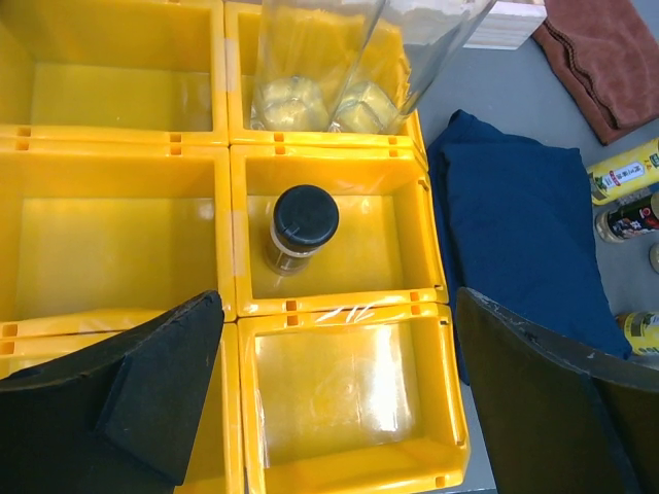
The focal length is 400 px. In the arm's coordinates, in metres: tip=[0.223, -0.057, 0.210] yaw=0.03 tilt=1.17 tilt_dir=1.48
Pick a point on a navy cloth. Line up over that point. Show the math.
Navy cloth: pixel (511, 196)
Where the gripper would land: (289, 327)
Error right in the picture ≈ 0.216 m
Error up in the picture ≈ 0.133 m
Picture right, in the arm's axes = (cos(yaw), sin(yaw)) = (cos(0.03), sin(0.03)) = (1.000, 0.030)
Picture up, in the arm's axes = (-sin(yaw), cos(yaw)) = (-0.030, 1.000)
Move = error right * picture right + error up * picture up = 0.216 * (1.000, 0.030) + 0.133 * (-0.030, 1.000) = (0.212, 0.139) m
New position = tip + move = (0.223, -0.057) + (0.212, 0.139) = (0.435, 0.082) m
Distance to move = sqrt(0.212^2 + 0.139^2) = 0.254 m
Lined up to begin with (within 0.02 m)? 0.254 >= 0.02, so no
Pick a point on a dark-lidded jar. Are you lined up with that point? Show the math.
Dark-lidded jar: pixel (305, 215)
Where the gripper would land: (289, 327)
Error right in the picture ≈ 0.003 m
Error up in the picture ≈ 0.065 m
Picture right, in the arm's axes = (cos(yaw), sin(yaw)) = (cos(0.03), sin(0.03)) = (1.000, 0.030)
Picture up, in the arm's axes = (-sin(yaw), cos(yaw)) = (-0.030, 1.000)
Move = error right * picture right + error up * picture up = 0.003 * (1.000, 0.030) + 0.065 * (-0.030, 1.000) = (0.001, 0.065) m
New position = tip + move = (0.223, -0.057) + (0.001, 0.065) = (0.224, 0.008) m
Distance to move = sqrt(0.001^2 + 0.065^2) = 0.065 m
Lined up (within 0.02 m)? 0.065 >= 0.02, so no
